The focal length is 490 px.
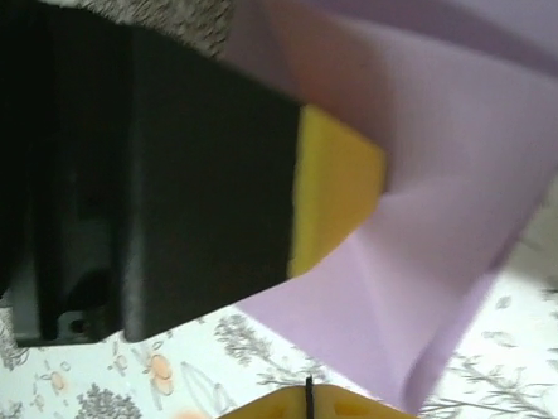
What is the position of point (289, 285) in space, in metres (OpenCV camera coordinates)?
(0.003, 0.024, 0.154)

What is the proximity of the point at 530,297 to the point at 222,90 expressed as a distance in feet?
0.284

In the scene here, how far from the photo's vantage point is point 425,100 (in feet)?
0.395

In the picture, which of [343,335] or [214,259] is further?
[343,335]

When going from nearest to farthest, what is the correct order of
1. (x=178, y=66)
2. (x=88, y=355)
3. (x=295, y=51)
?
(x=178, y=66) < (x=295, y=51) < (x=88, y=355)

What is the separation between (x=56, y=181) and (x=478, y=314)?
102mm

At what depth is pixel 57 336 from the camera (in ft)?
0.322

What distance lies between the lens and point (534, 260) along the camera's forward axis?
0.369 feet

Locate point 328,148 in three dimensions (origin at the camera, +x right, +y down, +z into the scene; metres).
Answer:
(0.010, -0.012, 0.098)

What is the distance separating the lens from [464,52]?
11.3cm

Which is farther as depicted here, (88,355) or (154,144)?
(88,355)

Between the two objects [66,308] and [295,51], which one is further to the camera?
[295,51]

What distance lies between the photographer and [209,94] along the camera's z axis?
3.41 inches

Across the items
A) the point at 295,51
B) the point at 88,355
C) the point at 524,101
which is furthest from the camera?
the point at 88,355

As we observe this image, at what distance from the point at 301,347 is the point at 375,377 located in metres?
0.026

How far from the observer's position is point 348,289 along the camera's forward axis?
0.143 metres

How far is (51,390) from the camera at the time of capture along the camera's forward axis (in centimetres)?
25.2

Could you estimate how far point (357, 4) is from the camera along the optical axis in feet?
0.412

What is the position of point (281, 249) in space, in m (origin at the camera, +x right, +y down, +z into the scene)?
(0.001, 0.008, 0.099)

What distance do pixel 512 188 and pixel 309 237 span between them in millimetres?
51

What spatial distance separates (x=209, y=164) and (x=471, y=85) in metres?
0.066

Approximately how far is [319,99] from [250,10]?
0.034m

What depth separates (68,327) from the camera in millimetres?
99
